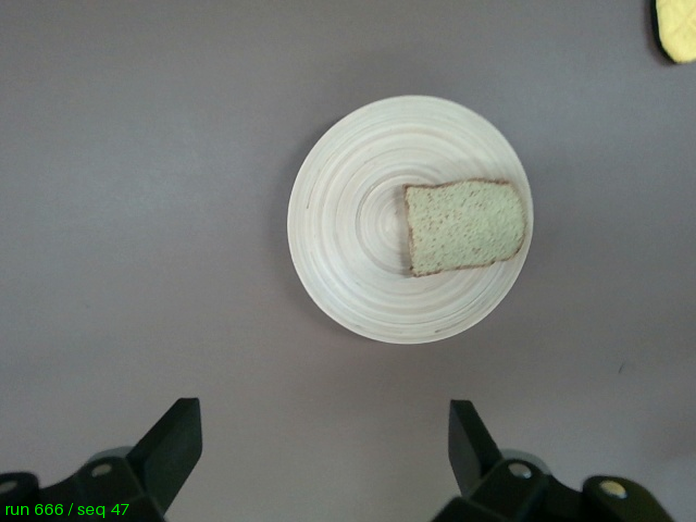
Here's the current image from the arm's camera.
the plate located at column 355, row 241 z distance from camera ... 537mm.
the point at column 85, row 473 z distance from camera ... 103mm.
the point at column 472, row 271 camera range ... 544mm.
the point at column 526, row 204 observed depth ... 519mm.
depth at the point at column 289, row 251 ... 551mm.
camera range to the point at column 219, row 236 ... 535mm.
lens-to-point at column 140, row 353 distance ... 553mm.
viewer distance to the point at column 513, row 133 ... 546mm.
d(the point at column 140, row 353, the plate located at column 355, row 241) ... 319mm.
